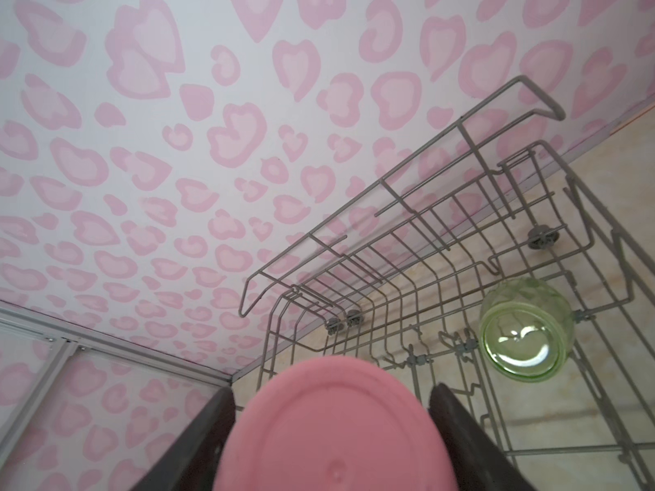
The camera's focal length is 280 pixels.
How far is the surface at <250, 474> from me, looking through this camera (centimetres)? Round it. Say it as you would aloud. seven centimetres
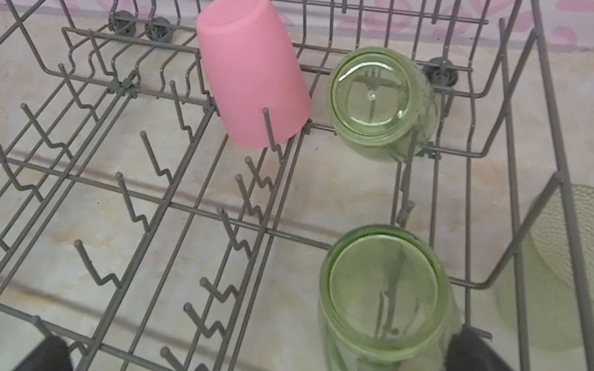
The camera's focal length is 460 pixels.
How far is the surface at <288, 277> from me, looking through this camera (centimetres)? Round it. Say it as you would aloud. thirty-eight centimetres
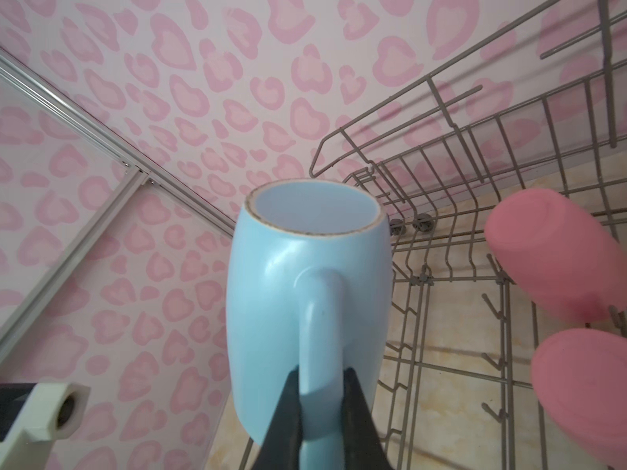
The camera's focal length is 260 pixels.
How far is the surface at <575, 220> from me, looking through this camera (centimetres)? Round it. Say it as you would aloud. nineteen centimetres
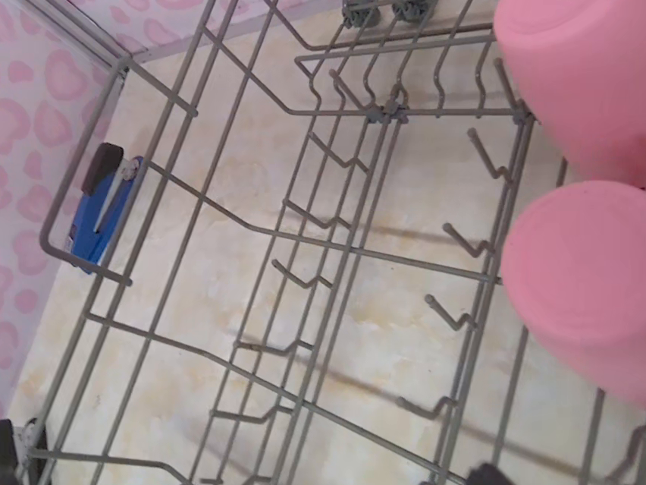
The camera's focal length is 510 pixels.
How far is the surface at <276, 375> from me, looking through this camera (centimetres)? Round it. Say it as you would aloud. forty-two centimetres
